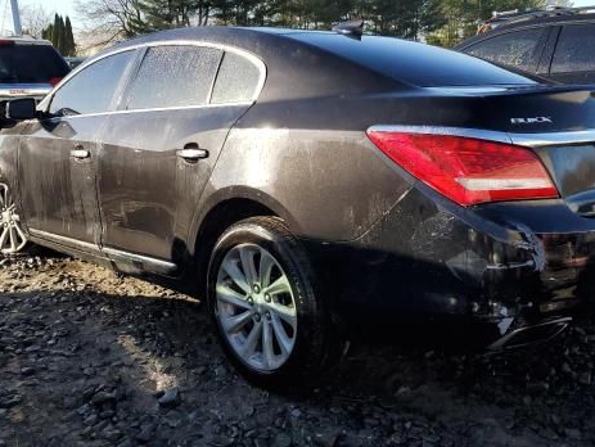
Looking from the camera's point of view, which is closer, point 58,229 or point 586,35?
point 58,229

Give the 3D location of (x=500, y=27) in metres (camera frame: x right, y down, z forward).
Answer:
(1.81, -1.75, 5.63)

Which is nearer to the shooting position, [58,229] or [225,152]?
[225,152]

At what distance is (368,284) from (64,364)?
1.65m

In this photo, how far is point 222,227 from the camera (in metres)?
2.87

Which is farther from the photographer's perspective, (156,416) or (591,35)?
(591,35)

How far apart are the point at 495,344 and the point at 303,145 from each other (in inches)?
39.2

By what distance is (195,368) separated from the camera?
3030mm

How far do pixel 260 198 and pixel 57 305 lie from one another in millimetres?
1900

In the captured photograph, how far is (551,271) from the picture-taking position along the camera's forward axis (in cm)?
210

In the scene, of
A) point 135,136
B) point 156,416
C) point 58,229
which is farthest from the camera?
point 58,229

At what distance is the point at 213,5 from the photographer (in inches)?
1663

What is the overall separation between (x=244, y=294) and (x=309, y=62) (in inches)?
40.7

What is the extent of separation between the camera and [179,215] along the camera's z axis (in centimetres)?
298

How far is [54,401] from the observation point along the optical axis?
2761 mm

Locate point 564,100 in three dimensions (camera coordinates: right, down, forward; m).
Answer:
(0.98, -0.45, 2.33)

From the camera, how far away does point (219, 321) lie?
2.91m

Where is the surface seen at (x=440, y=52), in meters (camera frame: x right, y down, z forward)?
(0.73, -0.88, 3.26)

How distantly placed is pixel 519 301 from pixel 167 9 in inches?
1728

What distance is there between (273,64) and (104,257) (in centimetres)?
155

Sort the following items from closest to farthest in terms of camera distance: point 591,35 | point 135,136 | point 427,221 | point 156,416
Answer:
point 427,221 < point 156,416 < point 135,136 < point 591,35

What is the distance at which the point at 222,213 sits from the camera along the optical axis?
2827mm

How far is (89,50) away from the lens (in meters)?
50.5
